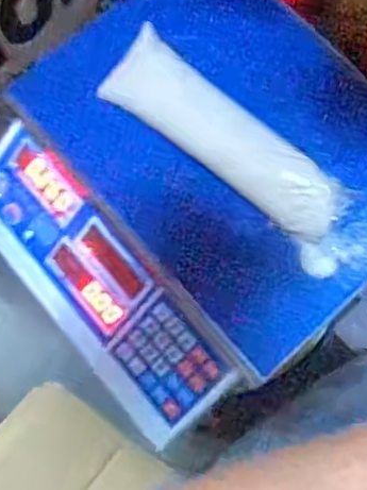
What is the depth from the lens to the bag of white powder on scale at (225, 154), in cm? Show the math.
Edge pixels: (110, 73), (338, 265)
True size across the line of sight ≈ 22.8 cm
Apparent size = √((338 - 110)² + (265 - 73)²) = 298 px
Focal length ≈ 640 px
Depth = focal length · true size / apparent size = 640 · 22.8 / 298 = 49.0 cm
